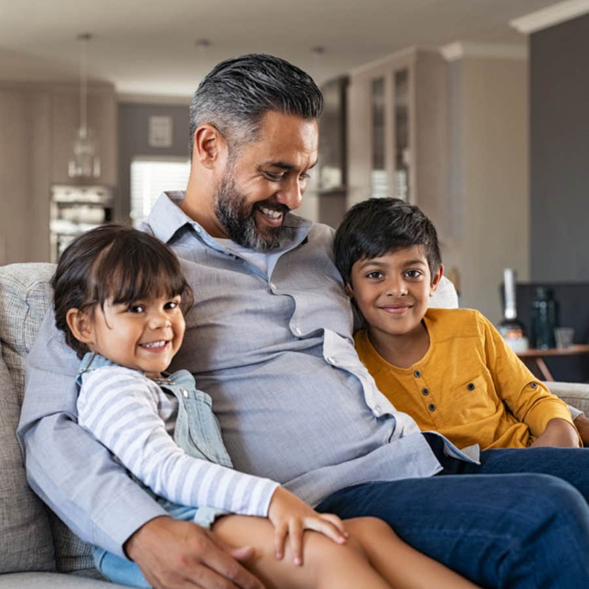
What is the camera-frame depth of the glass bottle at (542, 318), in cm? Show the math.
Edges: (546, 287), (542, 349)
Real size parallel to the image plane ≈ 30.6 cm
Size in the image = √((546 - 542)² + (349 - 287)²) = 62 px
Focal length ≈ 910 px
Distance = focal length × real size / size in the image = 910 × 30.6 / 62 = 449.1 cm
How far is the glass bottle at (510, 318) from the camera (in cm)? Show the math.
Edges: (504, 269), (521, 353)
Real size parallel to the image plane ≈ 40.4 cm
Size in the image = √((521 - 504)² + (353 - 269)²) = 86 px
Distance = focal length × real size / size in the image = 910 × 40.4 / 86 = 427.5 cm
